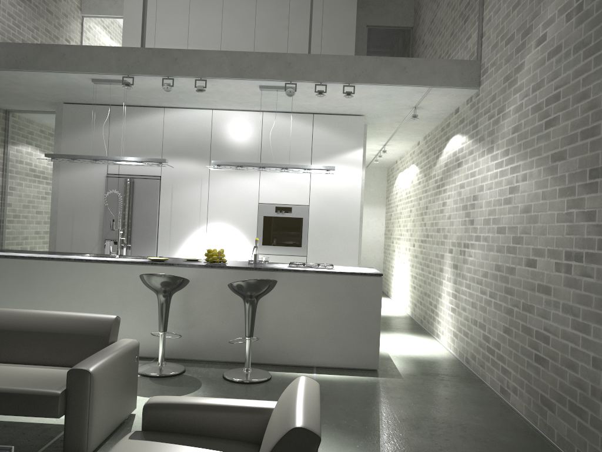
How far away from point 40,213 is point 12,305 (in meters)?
2.95

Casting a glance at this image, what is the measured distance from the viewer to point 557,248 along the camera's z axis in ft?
12.0

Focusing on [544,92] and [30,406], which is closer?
[30,406]

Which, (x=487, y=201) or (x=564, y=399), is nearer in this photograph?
(x=564, y=399)

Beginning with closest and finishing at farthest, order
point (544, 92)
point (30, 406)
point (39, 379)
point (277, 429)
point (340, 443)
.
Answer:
point (277, 429), point (30, 406), point (39, 379), point (340, 443), point (544, 92)

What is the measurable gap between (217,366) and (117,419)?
180 centimetres

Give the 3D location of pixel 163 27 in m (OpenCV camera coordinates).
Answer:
(-2.49, -3.58, 9.40)

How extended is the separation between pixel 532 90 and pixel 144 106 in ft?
16.8

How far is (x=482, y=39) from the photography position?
5.62m

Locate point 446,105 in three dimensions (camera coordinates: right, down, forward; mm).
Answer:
(1800, -1487, 6449)

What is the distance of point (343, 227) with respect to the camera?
7.15m

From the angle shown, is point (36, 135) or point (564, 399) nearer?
point (564, 399)

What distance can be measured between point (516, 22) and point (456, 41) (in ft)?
7.06

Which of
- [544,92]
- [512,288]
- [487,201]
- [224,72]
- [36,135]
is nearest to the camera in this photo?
[544,92]

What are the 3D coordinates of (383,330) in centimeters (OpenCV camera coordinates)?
(118, 149, 747)

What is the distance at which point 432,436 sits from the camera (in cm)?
360

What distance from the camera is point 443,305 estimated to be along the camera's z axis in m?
6.74

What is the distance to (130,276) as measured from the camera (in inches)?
209

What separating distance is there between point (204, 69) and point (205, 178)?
185 centimetres

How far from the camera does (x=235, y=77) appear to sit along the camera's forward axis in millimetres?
5701

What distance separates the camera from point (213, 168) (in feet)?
19.8

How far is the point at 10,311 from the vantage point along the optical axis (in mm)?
3703

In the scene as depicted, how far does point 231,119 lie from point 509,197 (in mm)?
4024
